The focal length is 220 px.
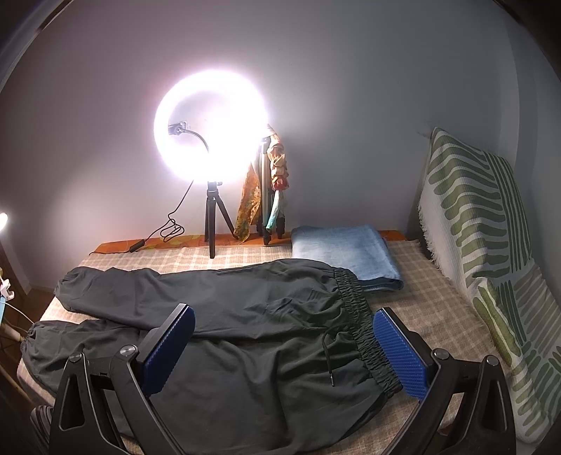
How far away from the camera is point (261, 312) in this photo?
1.251 feet

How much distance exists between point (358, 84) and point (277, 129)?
0.270 metres

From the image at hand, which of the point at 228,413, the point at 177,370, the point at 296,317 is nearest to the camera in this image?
the point at 228,413

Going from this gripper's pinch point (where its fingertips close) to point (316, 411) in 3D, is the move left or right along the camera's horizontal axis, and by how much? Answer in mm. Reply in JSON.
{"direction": "right", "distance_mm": 44}

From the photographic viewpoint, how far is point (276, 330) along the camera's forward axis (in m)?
0.340

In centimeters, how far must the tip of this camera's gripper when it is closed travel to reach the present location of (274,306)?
26.5

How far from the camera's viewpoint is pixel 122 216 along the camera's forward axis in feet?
1.911

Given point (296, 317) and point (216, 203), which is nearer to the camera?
point (296, 317)

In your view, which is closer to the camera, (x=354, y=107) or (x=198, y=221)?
(x=354, y=107)

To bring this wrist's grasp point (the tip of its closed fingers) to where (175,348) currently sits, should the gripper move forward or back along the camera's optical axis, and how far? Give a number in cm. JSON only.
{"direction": "back", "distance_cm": 4.9}

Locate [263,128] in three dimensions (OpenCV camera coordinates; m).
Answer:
(-0.046, -0.266, 0.451)

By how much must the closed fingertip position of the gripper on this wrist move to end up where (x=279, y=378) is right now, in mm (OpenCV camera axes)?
(-5, 162, 140)

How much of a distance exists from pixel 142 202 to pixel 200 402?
0.589 meters

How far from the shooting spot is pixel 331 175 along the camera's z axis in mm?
601

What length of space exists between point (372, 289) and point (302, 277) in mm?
150

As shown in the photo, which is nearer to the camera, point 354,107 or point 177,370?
point 177,370

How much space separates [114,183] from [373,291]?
794mm

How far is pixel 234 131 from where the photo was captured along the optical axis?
0.449 m

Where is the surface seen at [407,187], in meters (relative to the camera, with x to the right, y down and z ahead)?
(0.428, -0.188, 0.636)

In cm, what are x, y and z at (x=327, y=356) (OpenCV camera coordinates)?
(6.7, 17.2, 28.8)

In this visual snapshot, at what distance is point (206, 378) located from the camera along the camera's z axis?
0.265m

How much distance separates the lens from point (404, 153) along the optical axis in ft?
1.869

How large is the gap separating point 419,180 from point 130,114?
0.946 m

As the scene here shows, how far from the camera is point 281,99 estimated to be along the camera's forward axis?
0.471 metres

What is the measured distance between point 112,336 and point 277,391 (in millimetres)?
329

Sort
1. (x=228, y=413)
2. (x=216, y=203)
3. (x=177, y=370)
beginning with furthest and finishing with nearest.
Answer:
(x=216, y=203) > (x=177, y=370) > (x=228, y=413)

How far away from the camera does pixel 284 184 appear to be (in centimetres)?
51.2
